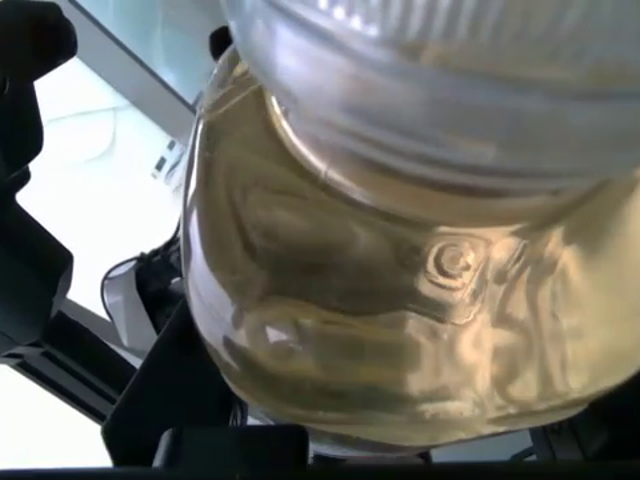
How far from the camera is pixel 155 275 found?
0.750 m

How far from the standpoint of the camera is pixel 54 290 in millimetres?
278

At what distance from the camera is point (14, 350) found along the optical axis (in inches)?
11.12

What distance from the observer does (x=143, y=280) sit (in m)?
0.749

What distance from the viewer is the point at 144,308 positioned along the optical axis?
0.748 metres

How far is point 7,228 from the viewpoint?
25.9 centimetres

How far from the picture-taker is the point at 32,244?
0.886 feet
